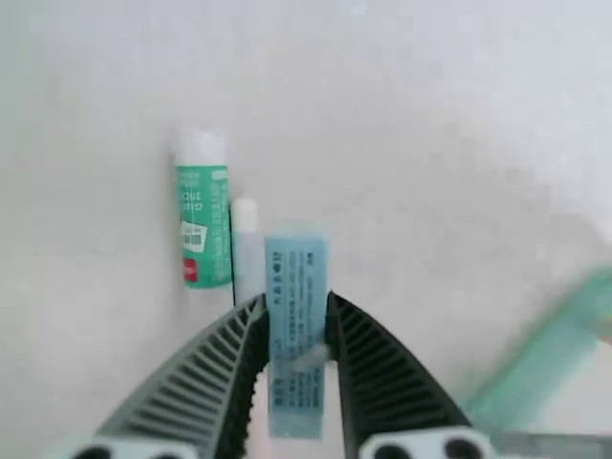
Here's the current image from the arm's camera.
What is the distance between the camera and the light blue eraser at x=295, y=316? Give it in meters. 0.121 metres
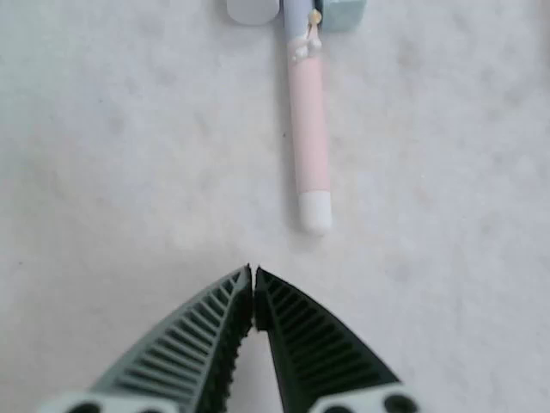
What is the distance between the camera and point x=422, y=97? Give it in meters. 0.145 metres
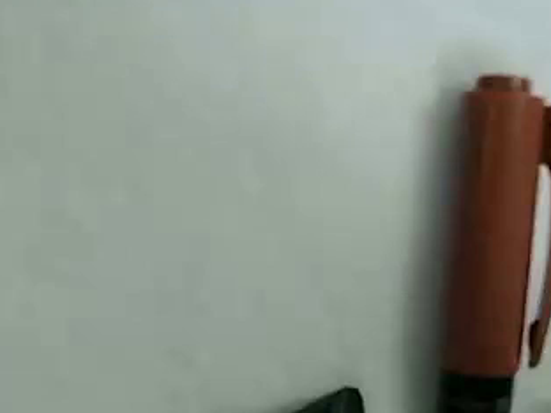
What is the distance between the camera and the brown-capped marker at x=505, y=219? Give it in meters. 0.138 metres
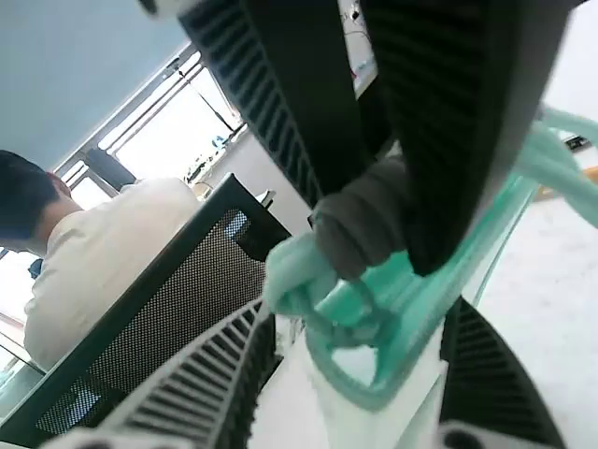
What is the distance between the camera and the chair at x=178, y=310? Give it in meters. 0.596 metres
